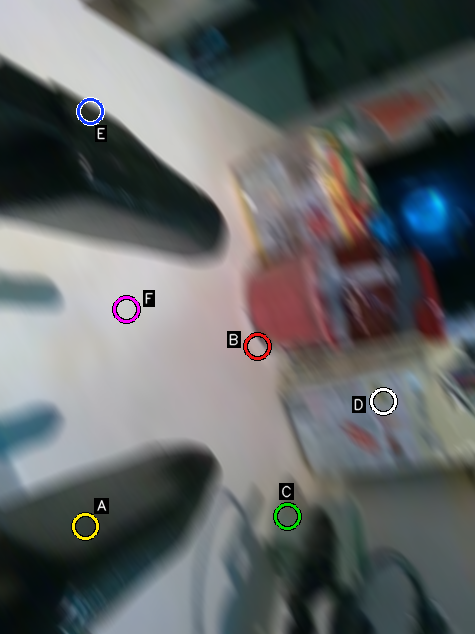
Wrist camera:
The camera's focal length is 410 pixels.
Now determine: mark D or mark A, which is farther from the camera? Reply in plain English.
It's mark D.
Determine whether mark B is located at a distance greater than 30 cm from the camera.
yes
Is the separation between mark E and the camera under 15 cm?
yes
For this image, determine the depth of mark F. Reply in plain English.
Roughly 27.2 cm.
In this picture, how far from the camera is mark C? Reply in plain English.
41.7 cm.
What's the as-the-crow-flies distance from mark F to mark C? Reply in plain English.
About 28.5 cm apart.
